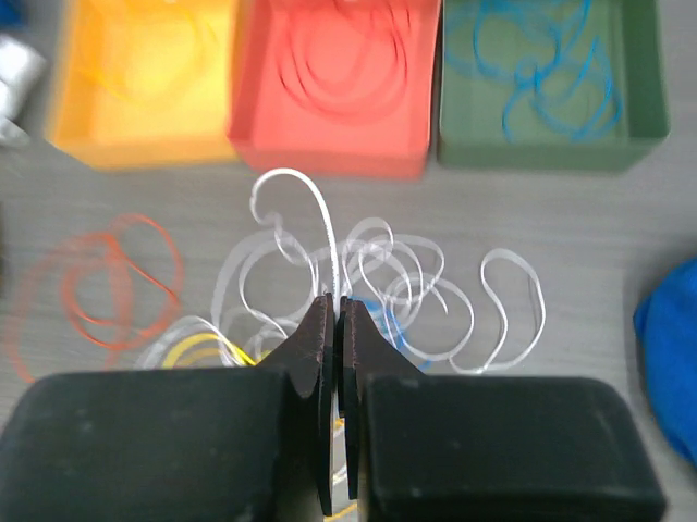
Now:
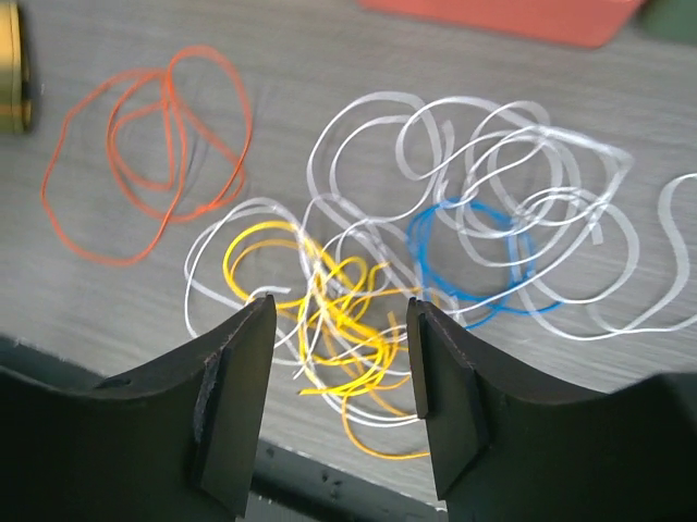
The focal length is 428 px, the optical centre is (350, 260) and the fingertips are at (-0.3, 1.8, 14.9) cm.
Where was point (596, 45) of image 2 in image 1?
[412, 177]
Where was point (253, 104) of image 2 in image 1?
[179, 249]
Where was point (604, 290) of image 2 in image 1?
[459, 343]
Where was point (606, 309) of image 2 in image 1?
[463, 359]
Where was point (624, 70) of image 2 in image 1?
[435, 189]
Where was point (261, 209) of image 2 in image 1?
[190, 326]
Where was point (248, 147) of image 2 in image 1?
[178, 281]
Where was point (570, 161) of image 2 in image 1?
[411, 255]
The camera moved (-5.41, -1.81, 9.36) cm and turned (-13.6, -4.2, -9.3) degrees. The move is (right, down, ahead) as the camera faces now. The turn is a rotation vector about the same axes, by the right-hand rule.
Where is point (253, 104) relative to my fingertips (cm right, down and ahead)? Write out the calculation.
Same point in image 1: (179, 249)
Lens distortion: small
With the camera's turn undone = (179, 249) rotated by (13.6, 4.2, 9.3) degrees = (220, 121)
Parallax in x = 220 - 253 = -33 px
Pixels from centre = 220 - 350 = -130 px
Depth = (focal length * move right - pixels from centre * move ahead) / parallax = (428 * (-5.41) - (-130) * 9.36) / (-33) = (-2315.48 - (-1216.8)) / (-33) = -1098.68 / (-33) = 33.3 cm
Right of the camera = (x - centre x) * depth / focal length = (253 - 350) * 33.3 / 428 = -7.5 cm
Down from the camera = (y - centre y) * depth / focal length = (104 - 260) * 33.3 / 428 = -12.1 cm
From the fingertips = (right, down, depth) - fingertips = (-7.5, -12.1, 33.3) - (-0.3, 1.8, 14.9) = (-7.2, -13.9, 18.4) cm
If I closed now, would that point be between the fingertips? no
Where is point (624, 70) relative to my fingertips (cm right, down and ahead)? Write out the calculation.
Same point in image 1: (435, 189)
Lens distortion: small
With the camera's turn undone = (435, 189) rotated by (13.6, 4.2, 9.3) degrees = (495, 95)
Parallax in x = 495 - 624 = -129 px
Pixels from centre = 495 - 350 = 145 px
Depth = (focal length * move right - pixels from centre * move ahead) / parallax = (428 * (-5.41) - 145 * 9.36) / (-129) = (-2315.48 - 1357.2) / (-129) = -3672.68 / (-129) = 28.5 cm
Right of the camera ≈ 18.5 cm
Down from the camera ≈ -12.9 cm
From the fingertips = (right, down, depth) - fingertips = (18.5, -12.9, 28.5) - (-0.3, 1.8, 14.9) = (18.8, -14.7, 13.6) cm
If I closed now, would that point be between the fingertips? no
